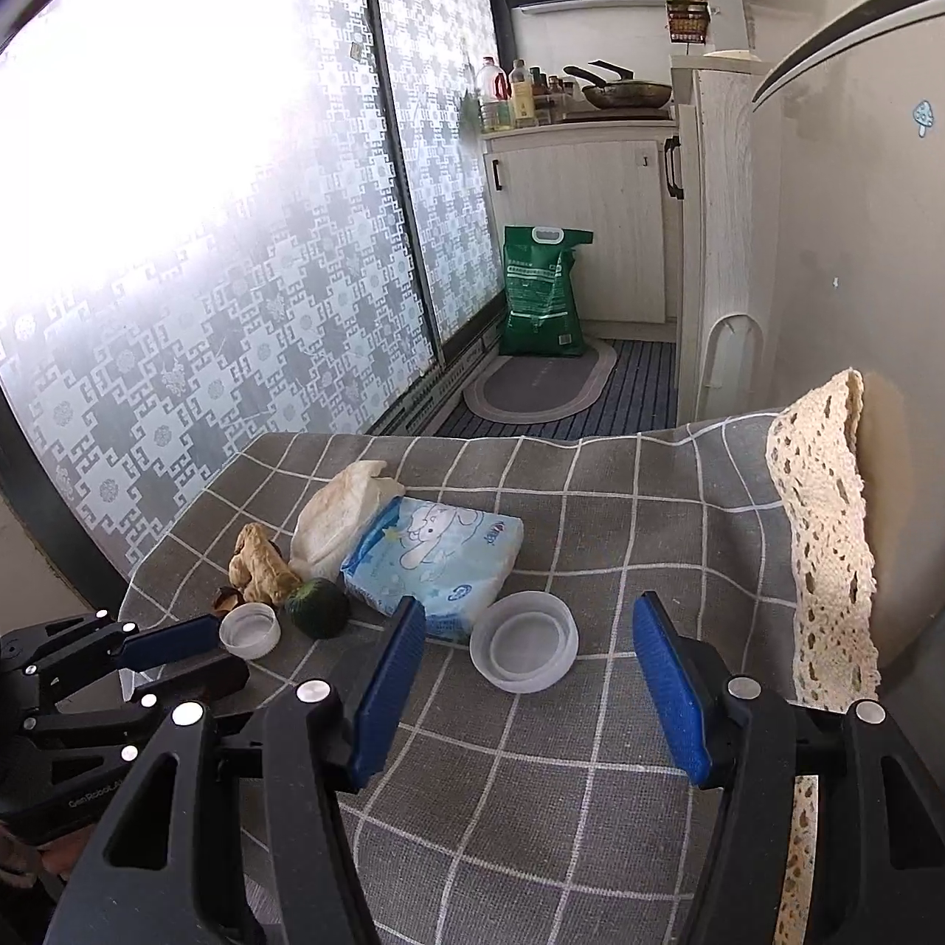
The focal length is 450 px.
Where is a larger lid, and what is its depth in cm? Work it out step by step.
Location: (526, 643)
Edges: (475, 668), (574, 619)
Size in the image = sqrt((574 - 475)^2 + (668 - 619)^2) = 110 px
Actual size: about 4.1 cm
Distance = focal length * actual size / size in the image = 450 * 4.1 / 110 = 16.8 cm
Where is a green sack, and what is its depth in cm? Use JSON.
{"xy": [541, 293], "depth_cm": 126.7}
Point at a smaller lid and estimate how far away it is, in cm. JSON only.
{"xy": [251, 630], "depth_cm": 18.1}
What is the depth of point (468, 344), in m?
1.262
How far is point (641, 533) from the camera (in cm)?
19.3
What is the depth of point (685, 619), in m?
0.151
